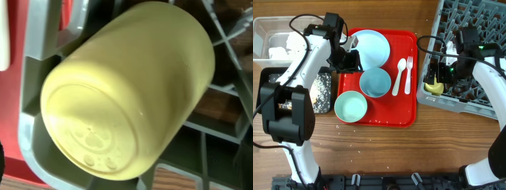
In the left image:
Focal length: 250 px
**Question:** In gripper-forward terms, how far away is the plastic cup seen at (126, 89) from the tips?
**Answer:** It's 0.008 metres.

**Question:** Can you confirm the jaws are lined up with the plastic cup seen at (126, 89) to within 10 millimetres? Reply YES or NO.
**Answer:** NO

